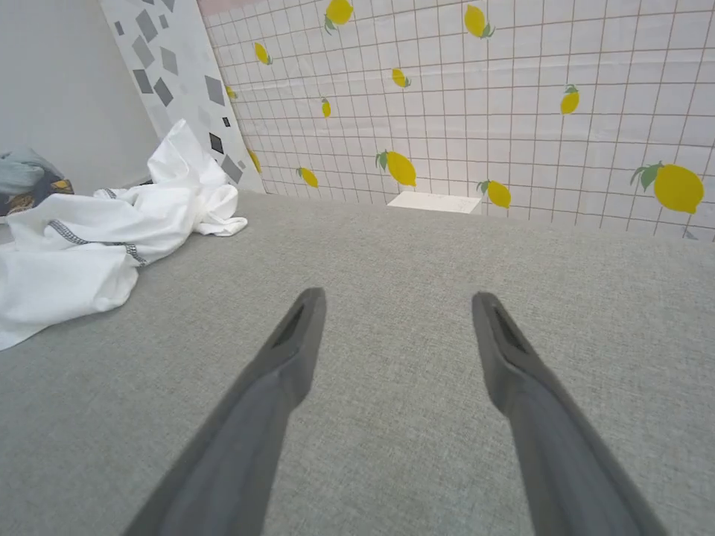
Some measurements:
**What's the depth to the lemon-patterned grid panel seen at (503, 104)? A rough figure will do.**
around 0.71 metres

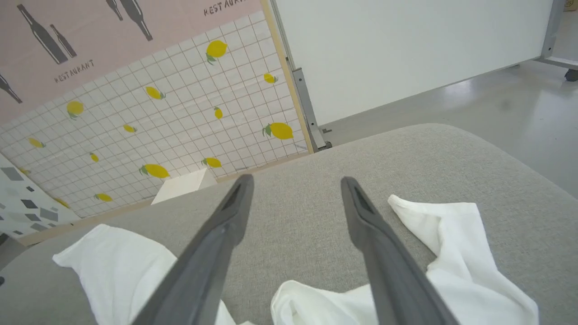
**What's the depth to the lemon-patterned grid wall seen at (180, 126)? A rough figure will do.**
around 0.87 metres

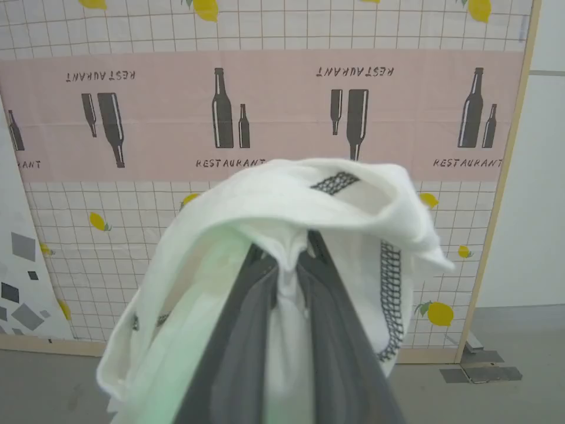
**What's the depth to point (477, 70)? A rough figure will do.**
around 0.64 metres

